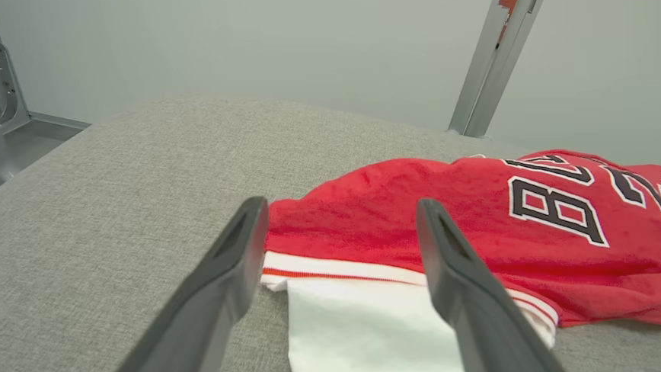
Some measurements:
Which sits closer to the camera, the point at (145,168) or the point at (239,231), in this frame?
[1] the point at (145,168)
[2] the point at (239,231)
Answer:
2
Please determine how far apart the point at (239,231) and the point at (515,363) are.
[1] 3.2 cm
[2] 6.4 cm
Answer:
2
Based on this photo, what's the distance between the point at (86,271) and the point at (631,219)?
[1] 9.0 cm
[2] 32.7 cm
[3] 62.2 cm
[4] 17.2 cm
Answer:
2
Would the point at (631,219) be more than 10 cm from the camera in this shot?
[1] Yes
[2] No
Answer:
1
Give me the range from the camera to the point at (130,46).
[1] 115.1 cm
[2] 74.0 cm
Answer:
2
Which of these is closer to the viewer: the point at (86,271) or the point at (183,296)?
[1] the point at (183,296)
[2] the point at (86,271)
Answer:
1
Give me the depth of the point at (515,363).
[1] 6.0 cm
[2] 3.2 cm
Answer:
1
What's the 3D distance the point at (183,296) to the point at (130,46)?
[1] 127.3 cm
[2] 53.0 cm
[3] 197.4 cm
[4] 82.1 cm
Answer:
4
